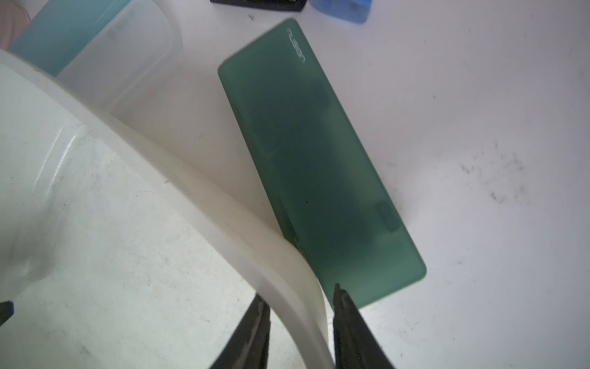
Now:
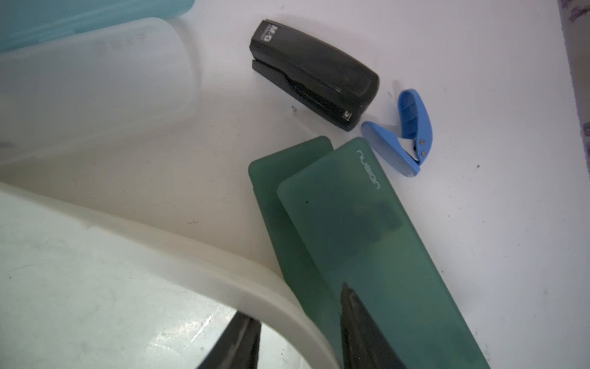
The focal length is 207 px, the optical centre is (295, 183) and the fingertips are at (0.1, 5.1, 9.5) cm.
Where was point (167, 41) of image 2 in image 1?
[147, 9]
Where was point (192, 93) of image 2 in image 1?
[172, 41]
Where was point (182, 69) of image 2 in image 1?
[162, 25]
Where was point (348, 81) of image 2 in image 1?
out of view
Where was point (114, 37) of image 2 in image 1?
[116, 22]
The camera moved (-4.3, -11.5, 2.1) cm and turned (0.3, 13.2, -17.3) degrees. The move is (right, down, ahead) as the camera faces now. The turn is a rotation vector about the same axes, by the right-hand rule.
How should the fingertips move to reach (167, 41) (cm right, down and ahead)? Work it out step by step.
Match in image 1: (147, 9)
Lens distortion: small
With the camera's turn undone = (147, 9) rotated by (-0.3, -13.2, 17.3) degrees = (138, -72)
Disparity in y = -72 - 41 = -113 px
Pixels from centre = -72 - 183 = -255 px
Depth = (focal length * move down - pixels from centre * move ahead) / disparity = (207 * (-11.5) - (-255) * 2.1) / (-113) = (-2380.5 - (-535.5)) / (-113) = -1845 / (-113) = 16.3 cm
Right of the camera ~ -10.1 cm
Down from the camera ~ -10.4 cm
From the fingertips = (right, down, depth) - fingertips = (-10.1, -10.4, 16.3) - (0.1, 5.1, 9.5) = (-10.2, -15.5, 6.8) cm
Between the fingers? no
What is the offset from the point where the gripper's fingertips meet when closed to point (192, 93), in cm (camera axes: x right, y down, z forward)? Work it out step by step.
Match in image 1: (172, 41)
Lens distortion: small
With the camera's turn undone = (172, 41) rotated by (-0.3, -13.2, 17.3) degrees = (158, -22)
Disparity in y = -22 - 93 = -115 px
Pixels from centre = -22 - 183 = -205 px
Depth = (focal length * move down - pixels from centre * move ahead) / disparity = (207 * (-11.5) - (-205) * 2.1) / (-115) = (-2380.5 - (-430.5)) / (-115) = -1950 / (-115) = 17.0 cm
Right of the camera ~ -8.5 cm
Down from the camera ~ -6.9 cm
From the fingertips = (right, down, depth) - fingertips = (-8.5, -6.9, 17.0) - (0.1, 5.1, 9.5) = (-8.6, -12.0, 7.5) cm
Between the fingers? no
